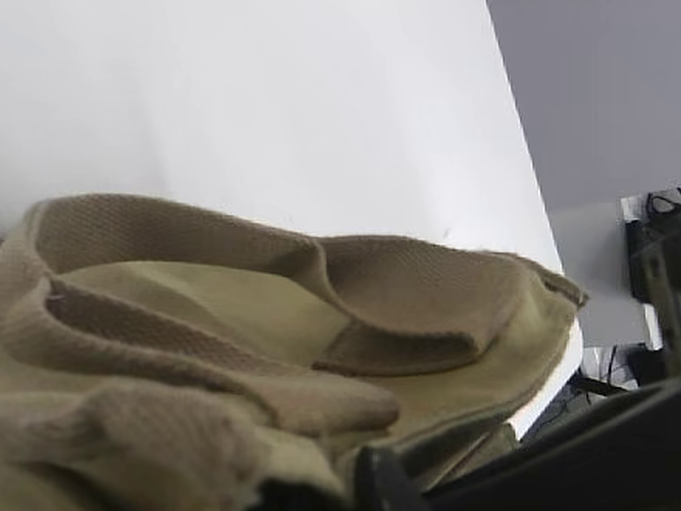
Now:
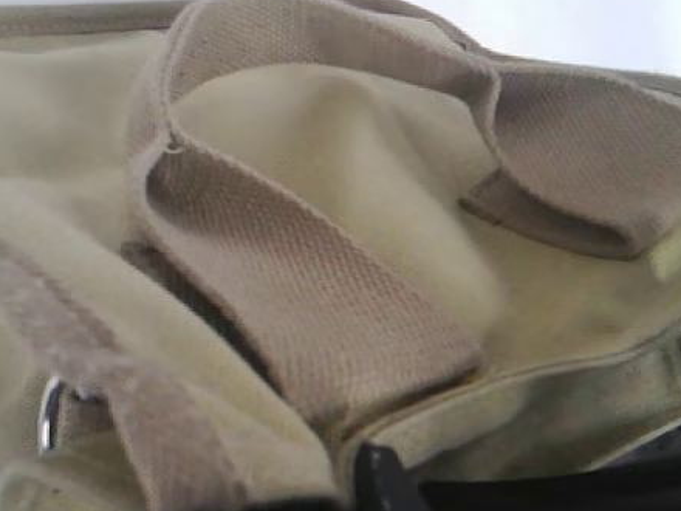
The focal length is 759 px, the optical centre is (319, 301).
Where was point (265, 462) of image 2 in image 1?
moved
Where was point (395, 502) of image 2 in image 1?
on the gripper
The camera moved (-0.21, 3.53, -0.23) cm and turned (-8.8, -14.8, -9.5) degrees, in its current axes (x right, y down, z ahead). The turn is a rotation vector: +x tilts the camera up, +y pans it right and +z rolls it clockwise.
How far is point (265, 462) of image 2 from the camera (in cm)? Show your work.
Match in image 1: it moved, so can't triangulate
Depth: about 9.2 cm
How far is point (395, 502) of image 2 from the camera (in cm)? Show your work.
Match in image 1: it moves with the camera, so can't triangulate
Depth: about 9.7 cm
